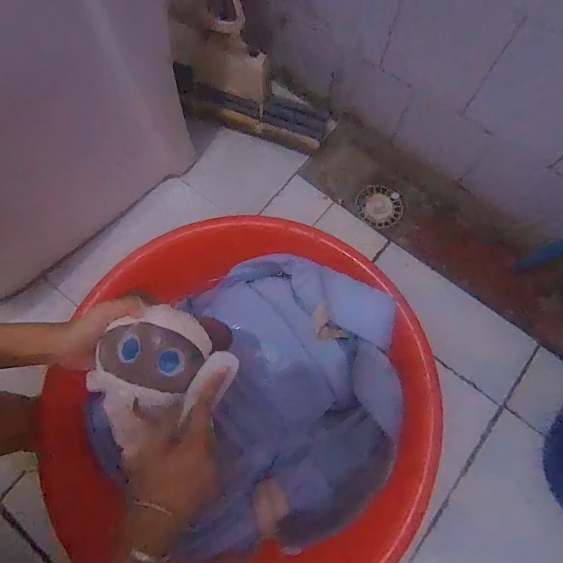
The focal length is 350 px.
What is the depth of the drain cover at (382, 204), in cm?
71.2
